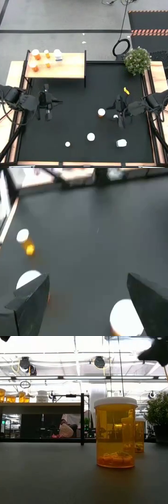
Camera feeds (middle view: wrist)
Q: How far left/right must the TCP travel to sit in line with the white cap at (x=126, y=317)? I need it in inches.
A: 2.5 in to the right
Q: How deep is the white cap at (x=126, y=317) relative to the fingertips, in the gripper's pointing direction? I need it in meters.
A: 0.070 m
